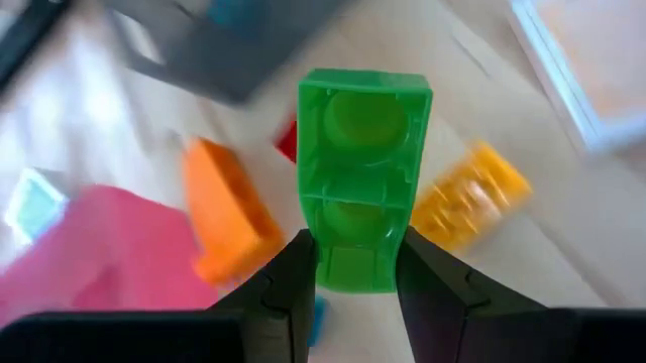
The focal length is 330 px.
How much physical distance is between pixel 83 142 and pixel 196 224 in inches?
9.20

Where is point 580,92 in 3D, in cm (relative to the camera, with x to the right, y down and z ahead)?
(11.6, -4.2, 14.7)

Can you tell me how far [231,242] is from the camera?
0.203 m

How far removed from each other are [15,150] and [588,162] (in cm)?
58.4

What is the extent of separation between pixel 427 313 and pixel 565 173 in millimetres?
131

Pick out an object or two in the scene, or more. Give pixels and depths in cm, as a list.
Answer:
- yellow brick (471,197): 15.7 cm
- green two-stud brick (360,172): 9.0 cm
- orange brick (227,206): 20.8 cm

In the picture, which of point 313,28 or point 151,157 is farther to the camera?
point 151,157

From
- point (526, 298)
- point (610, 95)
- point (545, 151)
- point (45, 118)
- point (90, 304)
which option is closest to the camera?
point (526, 298)

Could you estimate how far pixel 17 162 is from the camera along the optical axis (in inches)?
15.94

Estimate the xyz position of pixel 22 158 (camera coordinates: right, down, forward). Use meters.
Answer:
(-0.377, -0.032, 0.402)

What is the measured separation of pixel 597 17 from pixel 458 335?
0.557 feet

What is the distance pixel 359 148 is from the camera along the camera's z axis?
86mm

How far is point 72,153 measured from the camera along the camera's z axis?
35.6cm

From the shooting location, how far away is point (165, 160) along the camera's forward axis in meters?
0.288

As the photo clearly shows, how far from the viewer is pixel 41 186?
336 millimetres

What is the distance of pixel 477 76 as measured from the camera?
186 millimetres

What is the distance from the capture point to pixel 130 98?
1.074ft

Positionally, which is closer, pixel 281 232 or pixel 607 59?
pixel 607 59
